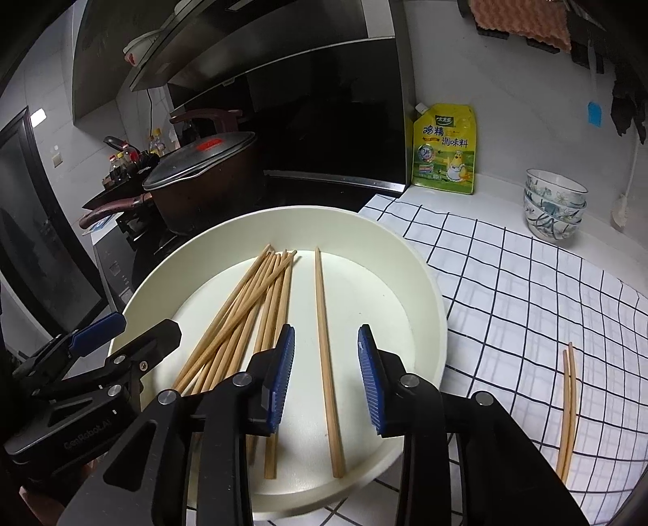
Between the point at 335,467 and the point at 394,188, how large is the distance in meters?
0.449

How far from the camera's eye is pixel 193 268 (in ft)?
0.890

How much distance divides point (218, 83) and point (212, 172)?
0.482m

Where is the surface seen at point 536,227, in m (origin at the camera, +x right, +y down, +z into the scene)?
(0.329, -0.076, 0.278)

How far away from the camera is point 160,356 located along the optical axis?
0.109m

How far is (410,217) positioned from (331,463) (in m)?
0.333

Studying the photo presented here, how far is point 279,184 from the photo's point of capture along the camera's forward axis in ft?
1.818

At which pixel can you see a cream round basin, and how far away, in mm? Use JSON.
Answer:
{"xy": [429, 291], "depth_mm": 166}

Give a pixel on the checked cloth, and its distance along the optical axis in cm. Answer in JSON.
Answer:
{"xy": [526, 283], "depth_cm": 23.7}

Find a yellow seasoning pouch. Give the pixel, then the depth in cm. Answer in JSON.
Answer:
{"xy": [443, 149], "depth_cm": 38.7}

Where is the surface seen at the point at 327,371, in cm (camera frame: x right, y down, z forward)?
(0.2, 7.5, 18.4)

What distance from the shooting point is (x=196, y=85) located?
1.722 feet

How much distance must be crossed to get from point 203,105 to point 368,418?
85.5cm

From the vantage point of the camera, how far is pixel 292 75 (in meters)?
0.386

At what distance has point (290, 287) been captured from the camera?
26.2 cm

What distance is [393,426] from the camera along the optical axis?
64 millimetres

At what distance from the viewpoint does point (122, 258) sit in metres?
0.465

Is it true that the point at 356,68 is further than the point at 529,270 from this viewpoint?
Yes

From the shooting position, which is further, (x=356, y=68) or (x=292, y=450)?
(x=356, y=68)

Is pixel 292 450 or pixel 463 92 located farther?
pixel 463 92
